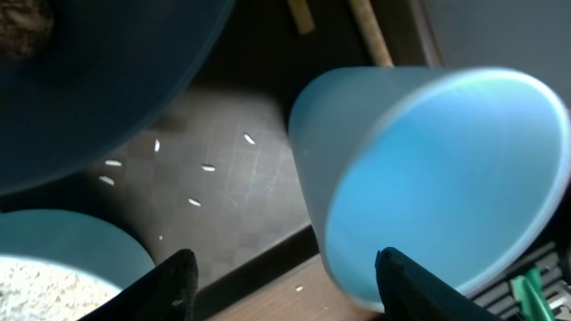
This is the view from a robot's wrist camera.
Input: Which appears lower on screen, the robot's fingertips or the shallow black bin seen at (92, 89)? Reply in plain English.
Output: The robot's fingertips are lower in the photo.
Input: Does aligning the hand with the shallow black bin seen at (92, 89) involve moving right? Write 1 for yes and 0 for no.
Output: 0
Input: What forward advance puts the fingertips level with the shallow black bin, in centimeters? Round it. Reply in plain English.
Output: The remaining forward travel before the fingers are even with the shallow black bin is 5 cm.
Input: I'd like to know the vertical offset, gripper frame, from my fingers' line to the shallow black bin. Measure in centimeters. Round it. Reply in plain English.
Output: In tool coordinates, the vertical delta from the gripper's pointing axis to the shallow black bin is 5 cm up.
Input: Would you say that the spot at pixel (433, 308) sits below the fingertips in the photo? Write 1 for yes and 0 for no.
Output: 1.
